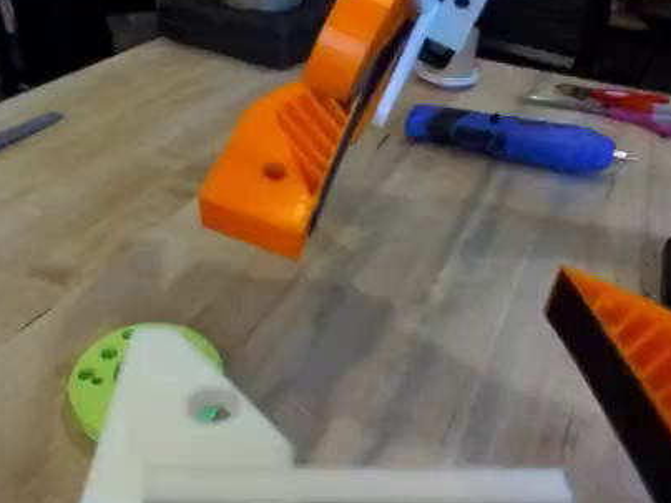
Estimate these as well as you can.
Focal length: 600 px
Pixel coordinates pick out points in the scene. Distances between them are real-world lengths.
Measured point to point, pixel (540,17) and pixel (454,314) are 61.5 in apart.
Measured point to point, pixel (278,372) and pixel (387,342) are 3.2 in apart.
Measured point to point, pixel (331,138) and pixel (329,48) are 1.3 in apart.
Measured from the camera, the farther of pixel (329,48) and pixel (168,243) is pixel (168,243).
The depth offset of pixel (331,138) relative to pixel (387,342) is -7.5 in.
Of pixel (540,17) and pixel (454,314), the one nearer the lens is pixel (454,314).
